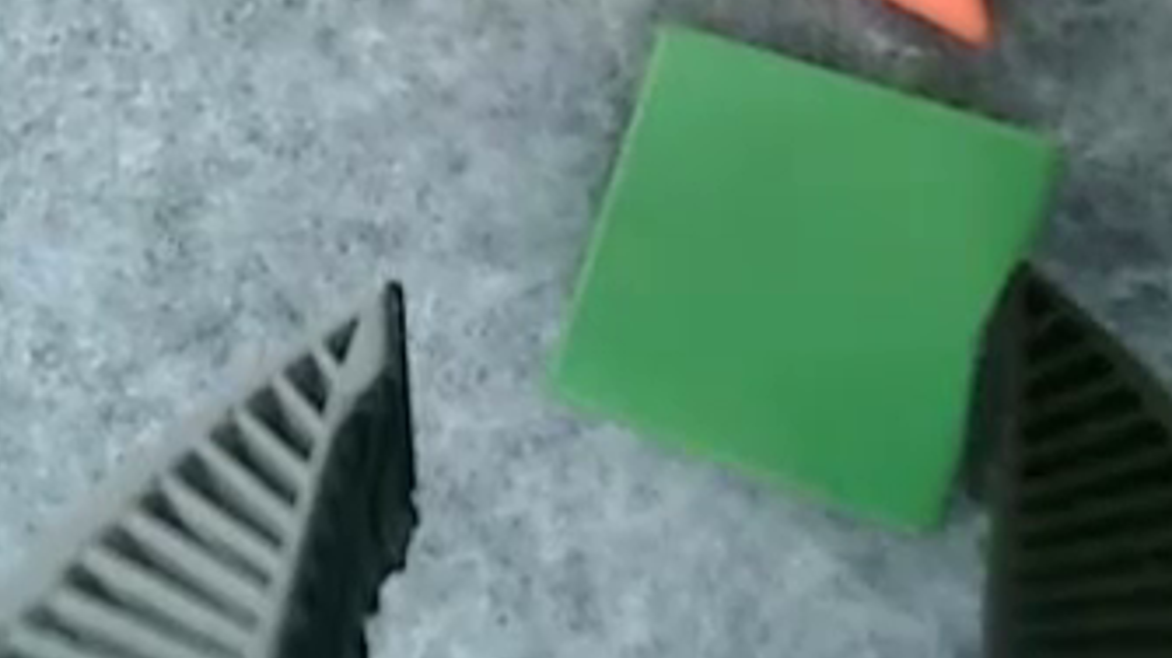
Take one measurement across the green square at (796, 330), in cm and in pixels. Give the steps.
Real size ≈ 3.5 cm
Edge pixels: (753, 475), (870, 87)
Size in the image = √((870 − 753)² + (475 − 87)²) = 405 px
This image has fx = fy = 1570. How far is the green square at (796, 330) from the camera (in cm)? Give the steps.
Depth = focal length × real size / size in the image = 1570 × 3.5 / 405 = 13.6 cm
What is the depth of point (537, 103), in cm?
15.1
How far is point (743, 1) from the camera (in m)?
0.146
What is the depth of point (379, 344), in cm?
11.5
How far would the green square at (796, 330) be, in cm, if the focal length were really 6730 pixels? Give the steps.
Depth = focal length × real size / size in the image = 6730 × 3.5 / 405 = 58.2 cm
